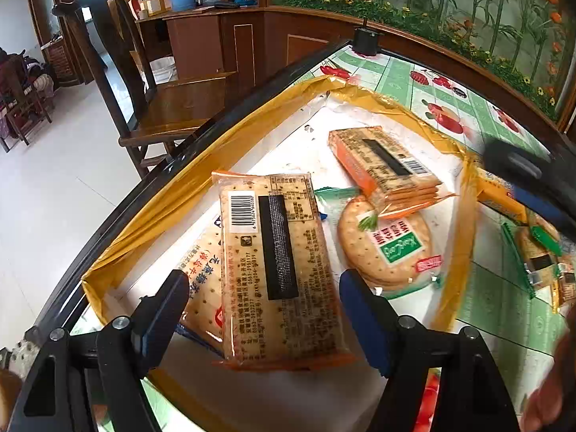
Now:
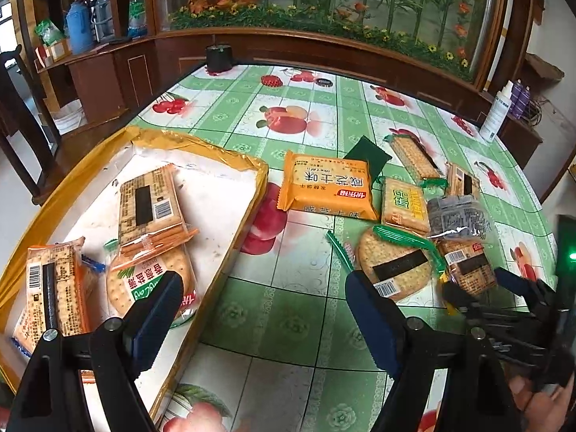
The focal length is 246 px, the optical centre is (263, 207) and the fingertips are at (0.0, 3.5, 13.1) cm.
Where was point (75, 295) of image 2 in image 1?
[320, 242]
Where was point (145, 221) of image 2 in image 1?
[403, 173]
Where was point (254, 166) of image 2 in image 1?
[460, 152]
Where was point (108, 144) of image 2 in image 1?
[310, 85]
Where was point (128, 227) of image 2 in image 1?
[387, 175]
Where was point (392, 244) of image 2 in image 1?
[538, 244]
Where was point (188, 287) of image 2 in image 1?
[430, 249]
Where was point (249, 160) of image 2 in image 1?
[456, 145]
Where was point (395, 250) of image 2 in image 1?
[539, 250]
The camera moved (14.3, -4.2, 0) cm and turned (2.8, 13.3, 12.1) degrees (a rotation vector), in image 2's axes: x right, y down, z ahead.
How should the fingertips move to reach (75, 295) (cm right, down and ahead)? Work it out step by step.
In image 1: (320, 242)
Lens distortion: too large to triangulate
Depth ≈ 13.2 cm
Right of the camera ≈ -13.8 cm
Down from the camera ≈ 6.4 cm
From the fingertips = (right, down, depth) − fingertips = (-13.8, 6.4, 13.2) − (0.0, 3.5, 13.1) = (-13.8, 2.9, 0.1) cm
Between the fingers? no
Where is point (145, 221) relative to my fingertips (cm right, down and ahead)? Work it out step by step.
In image 1: (403, 173)
Lens distortion: too large to triangulate
Depth ≈ 17.0 cm
Right of the camera ≈ -8.9 cm
Down from the camera ≈ 1.0 cm
From the fingertips = (right, down, depth) − fingertips = (-8.9, 1.0, 17.0) − (0.0, 3.5, 13.1) = (-8.9, -2.5, 3.9) cm
Between the fingers? no
